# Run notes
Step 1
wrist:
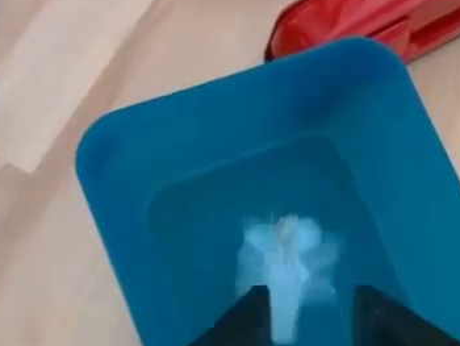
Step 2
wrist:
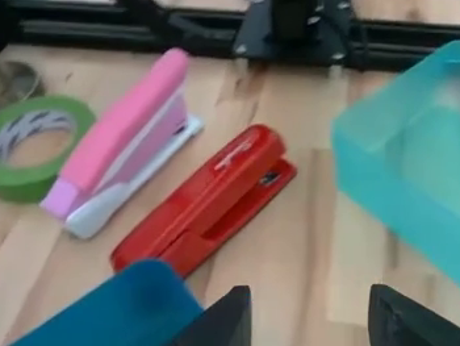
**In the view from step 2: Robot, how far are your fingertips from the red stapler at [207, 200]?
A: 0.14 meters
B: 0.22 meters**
B

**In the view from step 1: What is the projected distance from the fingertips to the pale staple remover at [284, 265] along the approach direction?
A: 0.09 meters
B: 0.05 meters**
A

